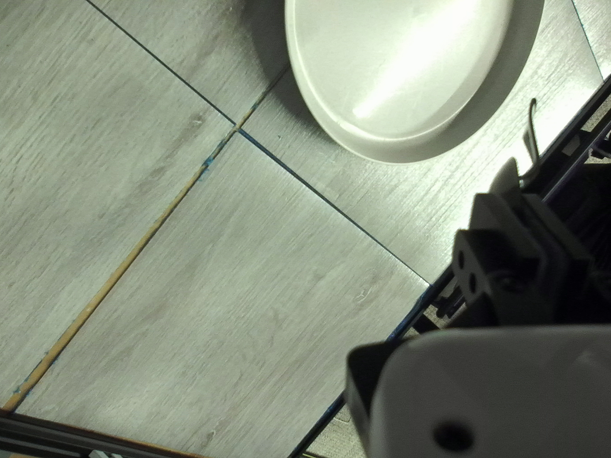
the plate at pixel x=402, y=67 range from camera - 0.394 metres
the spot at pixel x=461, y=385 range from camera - 0.071 metres
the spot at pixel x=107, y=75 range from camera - 0.309 metres
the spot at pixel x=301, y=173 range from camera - 0.401 metres
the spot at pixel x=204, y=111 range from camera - 0.345 metres
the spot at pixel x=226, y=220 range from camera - 0.390 metres
